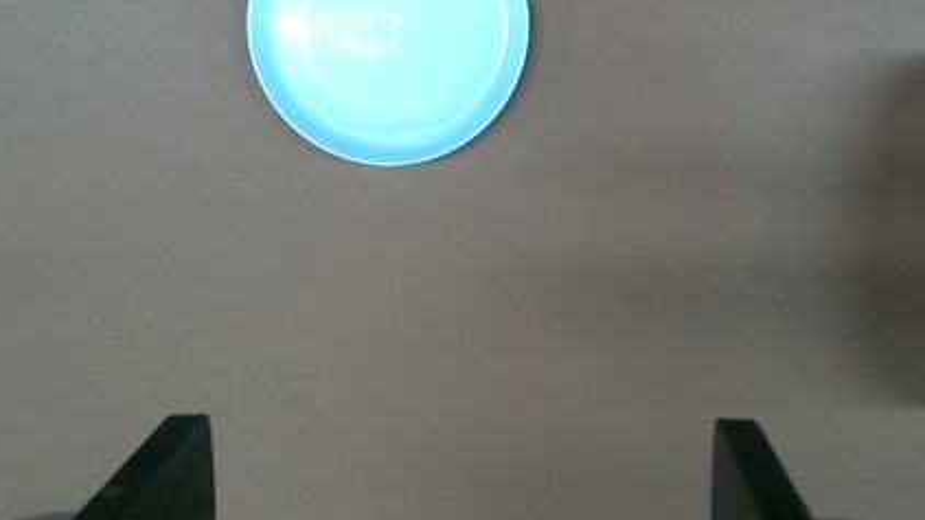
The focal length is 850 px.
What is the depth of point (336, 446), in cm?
59.8
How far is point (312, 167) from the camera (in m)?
0.58
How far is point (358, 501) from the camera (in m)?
0.60
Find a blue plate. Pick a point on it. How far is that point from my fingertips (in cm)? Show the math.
Where the fingertips would meet: at (462, 466), depth ≈ 16.4 cm
Blue plate: at (389, 3), depth ≈ 57.2 cm
Forward = object depth − fingertip depth = 57.2 − 16.4 = 40.8 cm
Right of the fingertips ≈ -7.5 cm
Down from the fingertips ≈ -15.8 cm
Total distance = √(forward² + right² + down²) = √(40.8² + (-7.5)² + (-15.8)²) = 44.4 cm
